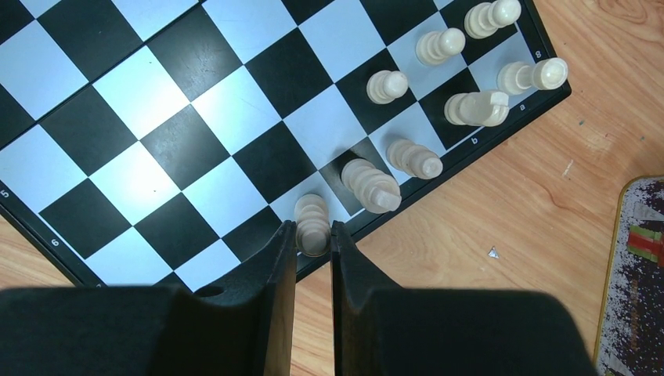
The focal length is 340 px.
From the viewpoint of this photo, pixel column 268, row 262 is 9.5 cm away.
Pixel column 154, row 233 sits 17.4 cm from the camera.
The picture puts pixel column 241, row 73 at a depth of 16.1 cm.
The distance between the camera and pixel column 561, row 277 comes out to 23.0 cm.
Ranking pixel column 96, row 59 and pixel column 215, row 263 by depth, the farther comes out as pixel column 215, row 263.
